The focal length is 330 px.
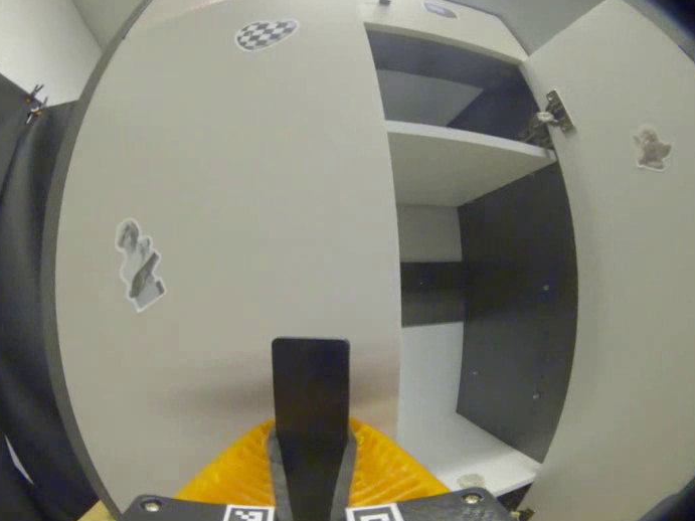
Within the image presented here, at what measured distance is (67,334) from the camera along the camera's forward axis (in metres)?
0.176

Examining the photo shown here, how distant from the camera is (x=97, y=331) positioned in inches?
7.22

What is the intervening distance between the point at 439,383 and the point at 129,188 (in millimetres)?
618

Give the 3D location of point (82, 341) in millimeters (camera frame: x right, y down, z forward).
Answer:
(-202, 72, 179)

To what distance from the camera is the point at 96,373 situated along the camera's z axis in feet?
0.585

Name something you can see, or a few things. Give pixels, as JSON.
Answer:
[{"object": "small shiny metal hinge", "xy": [553, 114]}]

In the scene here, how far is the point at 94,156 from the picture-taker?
193mm

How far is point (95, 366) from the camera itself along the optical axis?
179 millimetres

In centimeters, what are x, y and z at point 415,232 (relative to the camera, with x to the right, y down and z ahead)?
(12.7, -5.8, 58.3)

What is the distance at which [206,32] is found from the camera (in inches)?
8.53

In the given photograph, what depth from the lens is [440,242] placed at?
1.959 feet

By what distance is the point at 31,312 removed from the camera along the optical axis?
18.4 cm
